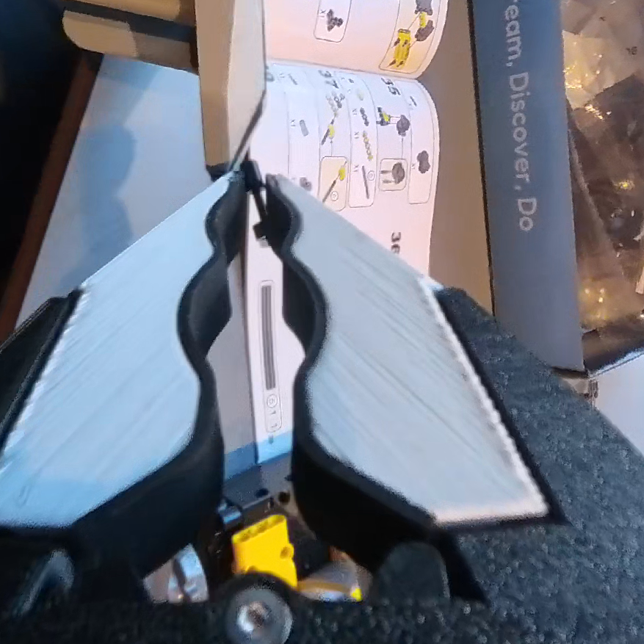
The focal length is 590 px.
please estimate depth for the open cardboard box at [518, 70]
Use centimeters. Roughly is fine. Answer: 34 cm
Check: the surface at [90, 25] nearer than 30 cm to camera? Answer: yes
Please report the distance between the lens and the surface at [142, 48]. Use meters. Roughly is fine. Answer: 0.16 m
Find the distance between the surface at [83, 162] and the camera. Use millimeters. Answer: 206 mm
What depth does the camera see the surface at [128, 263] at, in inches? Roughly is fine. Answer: 4 in
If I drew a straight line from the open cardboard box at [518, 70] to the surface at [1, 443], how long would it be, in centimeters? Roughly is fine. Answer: 35 cm
